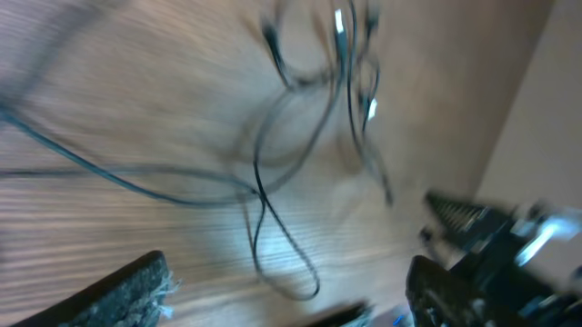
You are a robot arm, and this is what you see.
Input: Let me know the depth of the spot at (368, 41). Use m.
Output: 0.344 meters
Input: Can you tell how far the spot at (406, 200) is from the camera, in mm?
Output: 533 millimeters
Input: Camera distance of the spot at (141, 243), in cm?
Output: 25.2 centimeters
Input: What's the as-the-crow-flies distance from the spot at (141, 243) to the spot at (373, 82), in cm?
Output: 31.3 centimeters
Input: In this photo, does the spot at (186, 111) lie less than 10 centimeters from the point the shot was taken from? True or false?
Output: false
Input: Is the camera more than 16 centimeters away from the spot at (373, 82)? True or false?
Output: true
